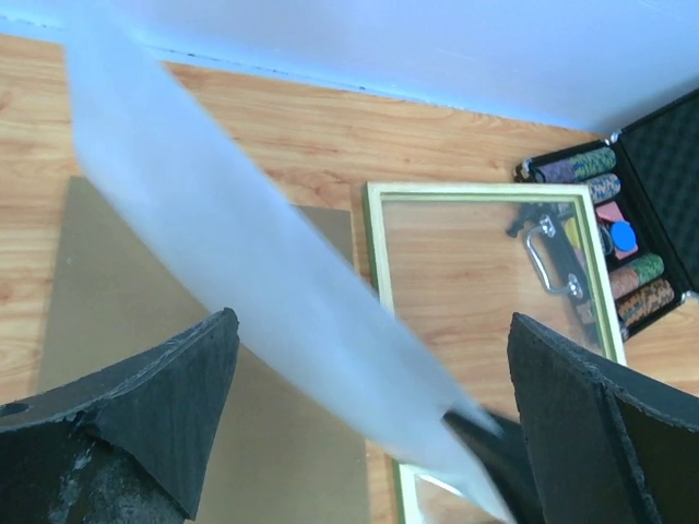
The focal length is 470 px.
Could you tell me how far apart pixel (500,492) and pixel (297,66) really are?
about 55.9 cm
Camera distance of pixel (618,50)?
about 60.7 cm
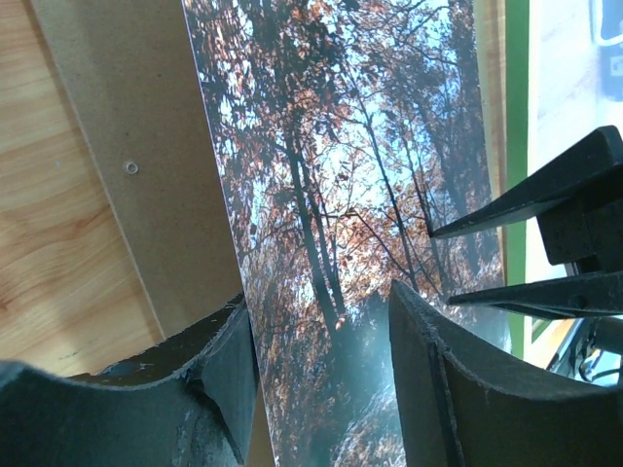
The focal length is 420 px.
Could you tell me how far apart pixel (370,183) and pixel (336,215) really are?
about 3.3 cm
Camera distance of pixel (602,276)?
about 21.1 cm
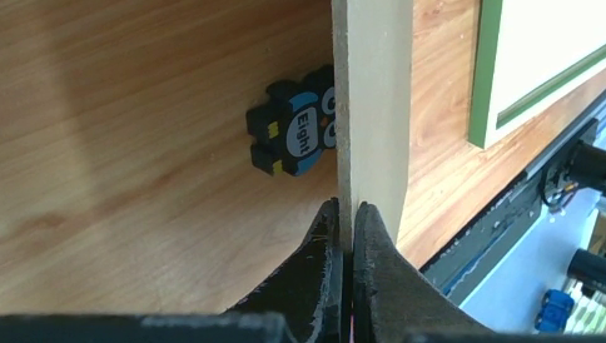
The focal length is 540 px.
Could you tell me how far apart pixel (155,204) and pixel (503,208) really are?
about 51.9 cm
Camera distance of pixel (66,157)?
about 23.8 cm
